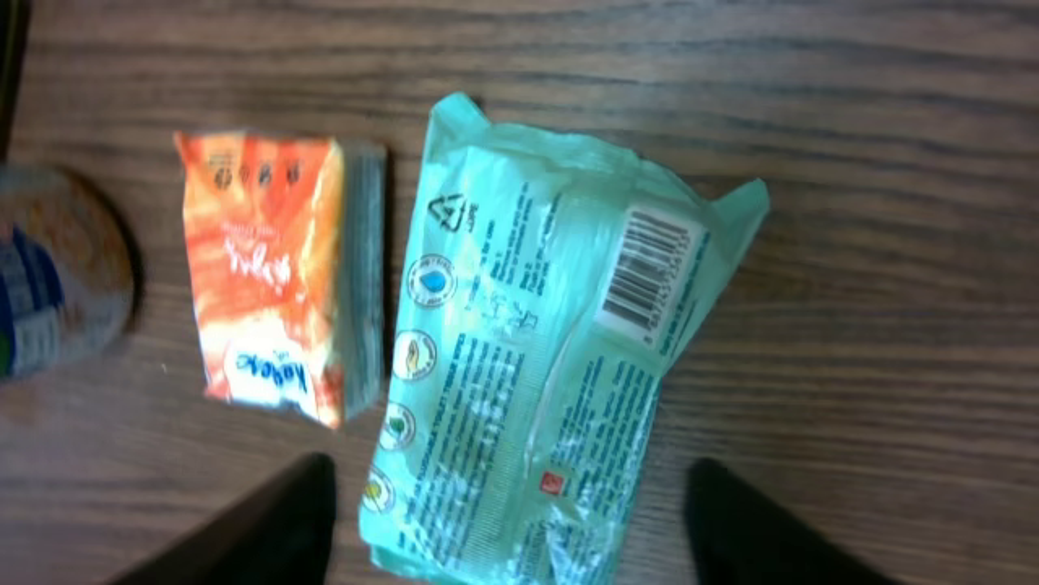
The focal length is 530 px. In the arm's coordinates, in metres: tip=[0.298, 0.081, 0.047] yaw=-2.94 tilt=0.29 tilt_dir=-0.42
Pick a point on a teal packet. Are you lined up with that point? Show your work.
Teal packet: at (572, 260)
Spot straight below the gripper: (548, 400)
Gap right in the picture ~ 0.005 m
Gap up in the picture ~ 0.034 m
Picture right, in the arm's axes = (cos(yaw), sin(yaw)) = (cos(-2.94), sin(-2.94)) = (-0.980, -0.200)
Picture up, in the arm's axes = (-sin(yaw), cos(yaw)) = (0.200, -0.980)
Move = gap right * picture right + gap up * picture up = 0.005 * (-0.980, -0.200) + 0.034 * (0.200, -0.980) = (0.002, -0.034) m
Goal = tip + move = (0.298, 0.081) + (0.002, -0.034) = (0.300, 0.047) m
Distance to move = sqrt(0.002**2 + (-0.034)**2) = 0.034 m
Lined up (within 0.02 m)? 0.034 >= 0.02, so no
